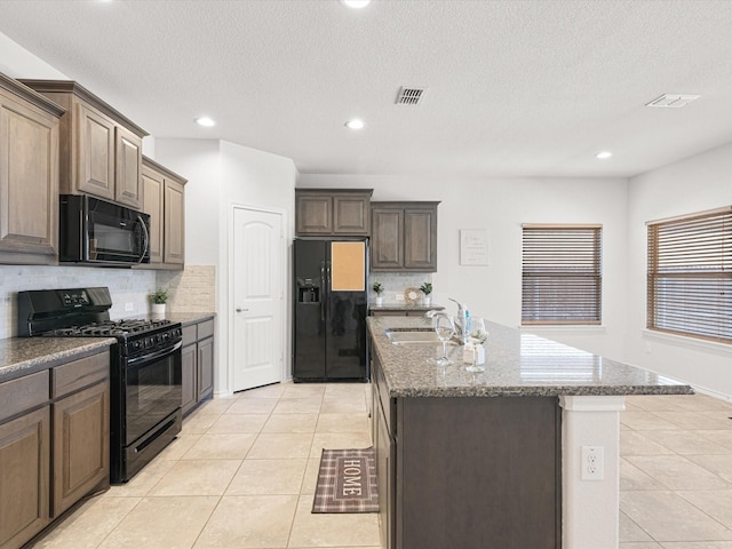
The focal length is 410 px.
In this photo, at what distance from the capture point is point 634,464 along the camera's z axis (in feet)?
9.10

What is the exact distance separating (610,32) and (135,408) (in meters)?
3.57

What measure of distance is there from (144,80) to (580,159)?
4.53 metres

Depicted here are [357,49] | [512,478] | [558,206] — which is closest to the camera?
[512,478]

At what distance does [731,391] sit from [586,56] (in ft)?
12.2

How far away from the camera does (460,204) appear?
5.77 metres

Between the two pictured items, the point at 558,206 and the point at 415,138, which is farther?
the point at 558,206

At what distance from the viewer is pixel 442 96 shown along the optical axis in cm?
315

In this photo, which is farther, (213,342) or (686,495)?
(213,342)

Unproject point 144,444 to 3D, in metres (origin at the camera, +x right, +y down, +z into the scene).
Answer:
(-1.44, 1.10, 2.67)

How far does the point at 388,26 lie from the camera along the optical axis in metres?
2.28

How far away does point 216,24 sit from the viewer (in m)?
2.29

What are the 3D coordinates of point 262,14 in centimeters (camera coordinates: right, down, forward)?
(-55, -138, 219)

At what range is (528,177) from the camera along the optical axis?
5.74m

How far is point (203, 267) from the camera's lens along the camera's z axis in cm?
427

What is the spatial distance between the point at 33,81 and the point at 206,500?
2.58 meters

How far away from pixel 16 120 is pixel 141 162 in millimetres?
1045

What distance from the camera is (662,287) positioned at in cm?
514

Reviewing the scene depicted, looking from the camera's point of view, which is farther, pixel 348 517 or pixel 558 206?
pixel 558 206

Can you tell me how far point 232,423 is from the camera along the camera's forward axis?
138 inches

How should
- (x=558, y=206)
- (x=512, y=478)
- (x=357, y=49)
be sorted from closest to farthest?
(x=512, y=478)
(x=357, y=49)
(x=558, y=206)

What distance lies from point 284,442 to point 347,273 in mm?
2138

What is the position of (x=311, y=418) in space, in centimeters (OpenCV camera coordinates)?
(-48, 127, 363)
